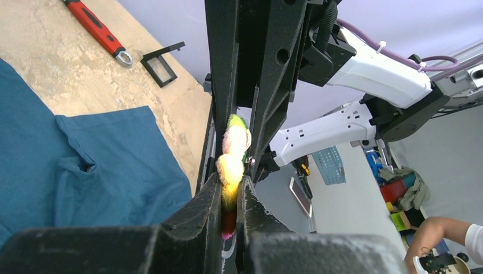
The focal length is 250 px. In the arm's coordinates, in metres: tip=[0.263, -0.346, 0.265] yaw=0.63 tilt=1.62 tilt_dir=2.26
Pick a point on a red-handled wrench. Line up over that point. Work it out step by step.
Red-handled wrench: pixel (96, 28)
Going straight down, the gripper lands at: (51, 268)
Gap right in the picture ~ -0.129 m (measured parallel to the ground, though from here the point appears right of the landing spot)
Gap up in the picture ~ 0.359 m
Picture right, in the arm's axes = (cos(yaw), sin(yaw)) = (cos(0.63), sin(0.63)) = (0.808, 0.589)
Picture up, in the arm's axes = (-sin(yaw), cos(yaw)) = (-0.589, 0.808)
Move = gap right * picture right + gap up * picture up = -0.129 * (0.808, 0.589) + 0.359 * (-0.589, 0.808) = (-0.316, 0.214) m
Goal = tip + move = (0.263, -0.346) + (-0.316, 0.214) = (-0.053, -0.132) m
Distance to move = sqrt((-0.316)**2 + 0.214**2) = 0.382 m
Lined up already (within 0.02 m)? 0.382 >= 0.02, so no
